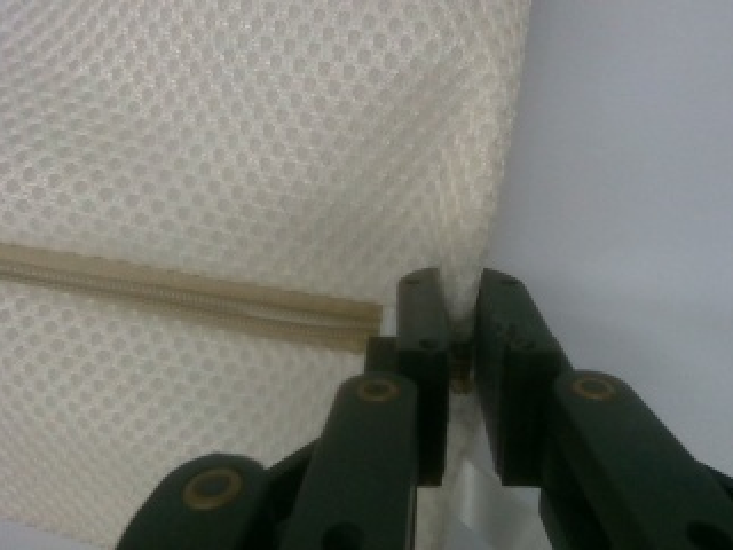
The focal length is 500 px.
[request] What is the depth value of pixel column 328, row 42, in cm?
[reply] 12.4
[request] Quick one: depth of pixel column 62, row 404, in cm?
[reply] 16.9
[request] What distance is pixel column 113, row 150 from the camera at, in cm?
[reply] 15.1
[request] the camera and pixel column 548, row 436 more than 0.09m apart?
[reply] no
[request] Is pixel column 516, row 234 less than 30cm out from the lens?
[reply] yes
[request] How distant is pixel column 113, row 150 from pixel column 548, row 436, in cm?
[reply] 14.2
